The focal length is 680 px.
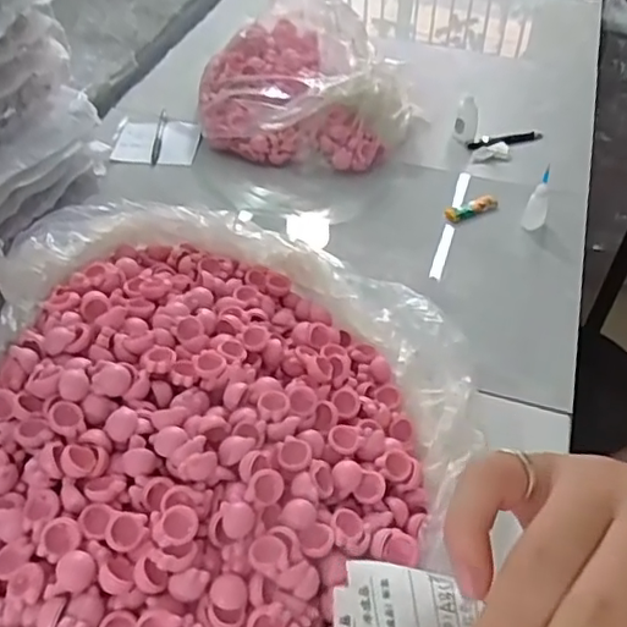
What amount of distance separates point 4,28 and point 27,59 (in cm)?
6.0

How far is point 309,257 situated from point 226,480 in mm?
293

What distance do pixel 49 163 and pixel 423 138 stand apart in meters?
0.562

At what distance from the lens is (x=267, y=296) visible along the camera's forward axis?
785 mm

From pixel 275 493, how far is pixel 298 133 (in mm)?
601

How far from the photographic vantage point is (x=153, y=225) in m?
0.802

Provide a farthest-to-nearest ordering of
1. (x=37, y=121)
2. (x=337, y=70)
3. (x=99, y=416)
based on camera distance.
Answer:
(x=337, y=70), (x=37, y=121), (x=99, y=416)

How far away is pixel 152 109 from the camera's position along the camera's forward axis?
1.133 m

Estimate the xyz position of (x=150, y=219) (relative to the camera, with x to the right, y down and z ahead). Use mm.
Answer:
(-189, -110, 796)

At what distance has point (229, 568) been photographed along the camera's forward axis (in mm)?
542

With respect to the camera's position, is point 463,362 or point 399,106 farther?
point 399,106

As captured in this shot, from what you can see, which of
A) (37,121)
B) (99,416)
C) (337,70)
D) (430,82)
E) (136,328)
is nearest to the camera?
(99,416)

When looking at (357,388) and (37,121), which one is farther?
(37,121)

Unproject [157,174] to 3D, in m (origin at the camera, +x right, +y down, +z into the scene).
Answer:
(-0.236, -0.210, 1.029)

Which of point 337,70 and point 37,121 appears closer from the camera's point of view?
point 37,121

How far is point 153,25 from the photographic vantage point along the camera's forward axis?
128.5 centimetres

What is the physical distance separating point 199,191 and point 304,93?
8.68 inches

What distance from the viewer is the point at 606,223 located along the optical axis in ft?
5.666

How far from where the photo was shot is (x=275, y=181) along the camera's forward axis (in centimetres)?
106.2

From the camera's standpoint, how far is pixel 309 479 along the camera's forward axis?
23.07 inches

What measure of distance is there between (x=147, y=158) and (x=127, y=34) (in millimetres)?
373

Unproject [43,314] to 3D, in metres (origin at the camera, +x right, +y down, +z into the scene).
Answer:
(-0.275, 0.001, 0.699)

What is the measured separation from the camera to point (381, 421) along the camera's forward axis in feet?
2.186
